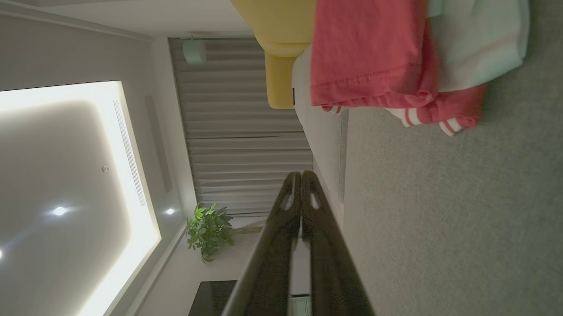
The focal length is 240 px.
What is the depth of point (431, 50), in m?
0.131
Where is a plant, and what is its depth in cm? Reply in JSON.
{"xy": [208, 227], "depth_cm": 358.1}
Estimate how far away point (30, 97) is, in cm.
175.0
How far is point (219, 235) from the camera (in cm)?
363.4
